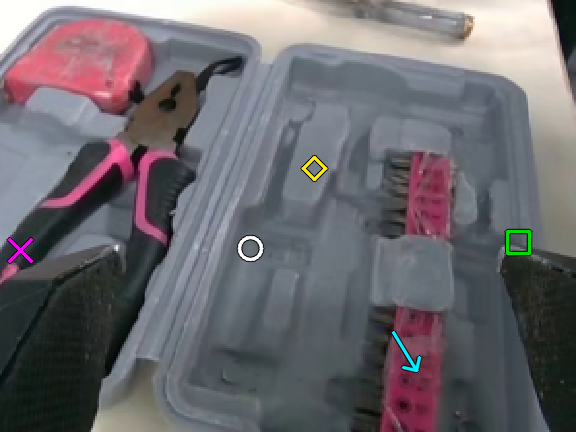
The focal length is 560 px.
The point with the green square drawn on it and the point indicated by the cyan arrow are 73 mm apart.
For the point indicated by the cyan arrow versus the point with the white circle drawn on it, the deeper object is the point with the white circle drawn on it.
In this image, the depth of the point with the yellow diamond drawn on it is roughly 233 mm.
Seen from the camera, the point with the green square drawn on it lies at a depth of 215 mm.
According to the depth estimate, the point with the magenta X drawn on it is 193 mm from the camera.
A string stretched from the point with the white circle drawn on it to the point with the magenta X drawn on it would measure 82 mm.
